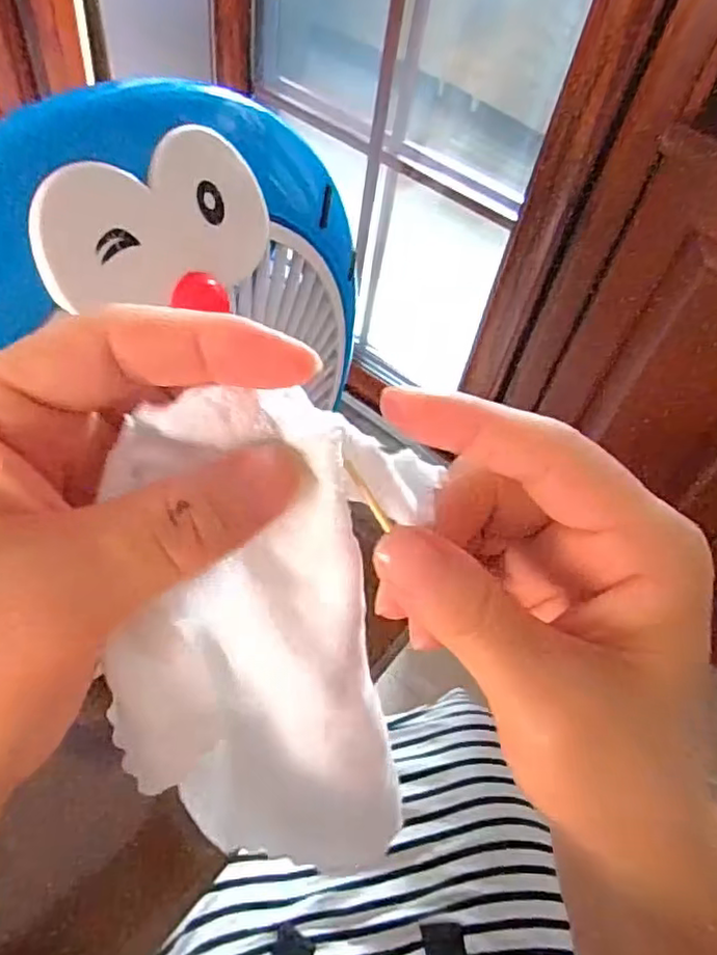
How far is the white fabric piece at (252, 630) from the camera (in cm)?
20.1
